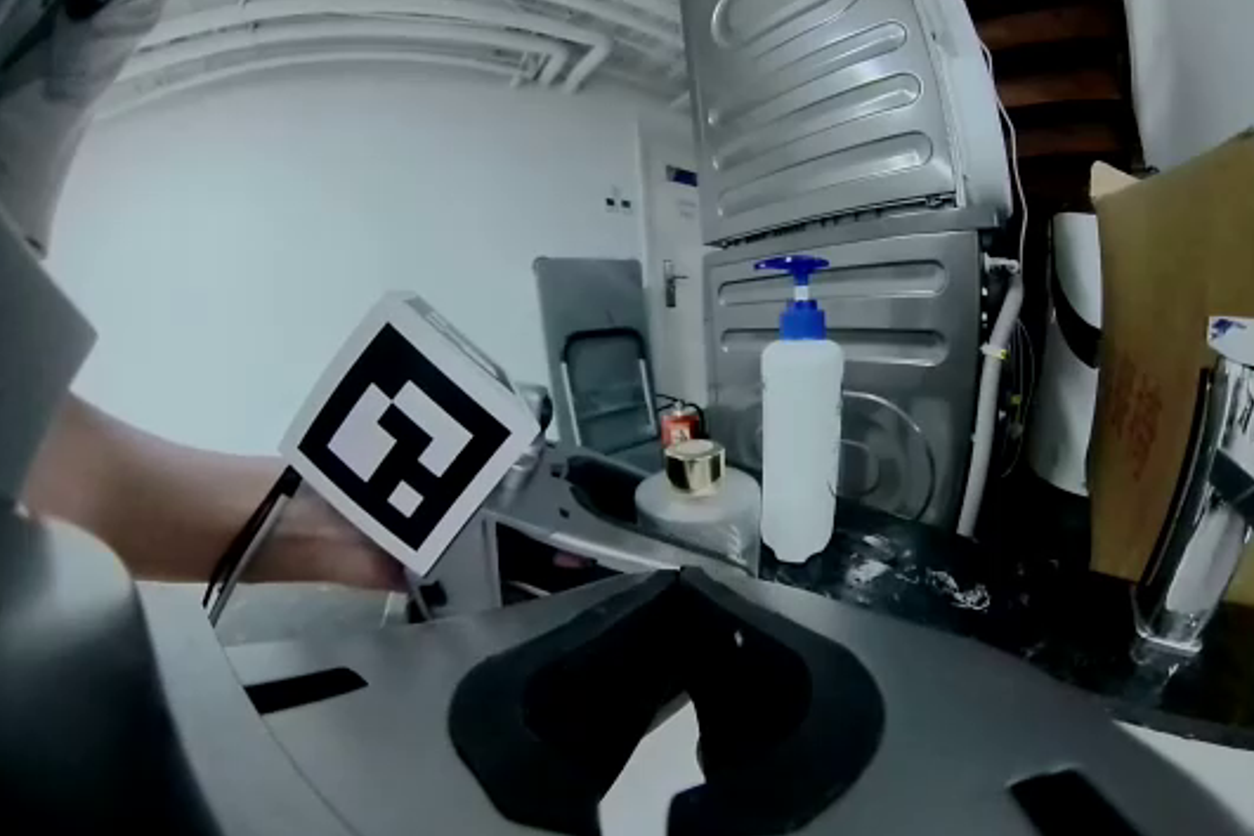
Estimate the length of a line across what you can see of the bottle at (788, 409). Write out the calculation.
Actual size ~ 4.7 cm
Edges: (762, 410), (838, 408)
Size in pixels = sqrt((838 - 762)**2 + (410 - 408)**2) = 76 px
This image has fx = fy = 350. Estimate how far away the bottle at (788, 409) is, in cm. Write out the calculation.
Depth = focal length * actual size / size in pixels = 350 * 4.7 / 76 = 21.6 cm
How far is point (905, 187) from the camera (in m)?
0.387
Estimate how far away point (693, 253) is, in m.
2.460
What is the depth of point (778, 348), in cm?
22.1
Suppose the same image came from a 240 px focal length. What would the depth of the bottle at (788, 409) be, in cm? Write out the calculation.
Depth = focal length * actual size / size in pixels = 240 * 4.7 / 76 = 14.8 cm
